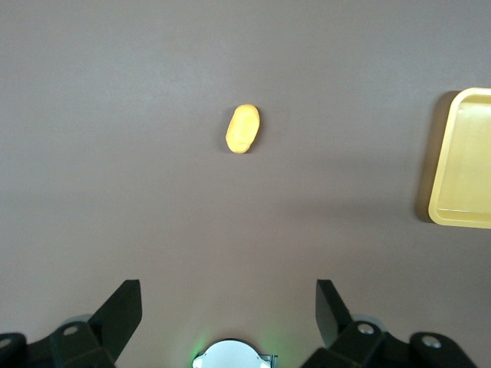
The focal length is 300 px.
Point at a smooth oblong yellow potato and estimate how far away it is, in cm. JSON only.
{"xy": [242, 129], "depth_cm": 54.4}
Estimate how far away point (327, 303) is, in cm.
12.7
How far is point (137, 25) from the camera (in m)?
0.561
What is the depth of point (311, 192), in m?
0.608
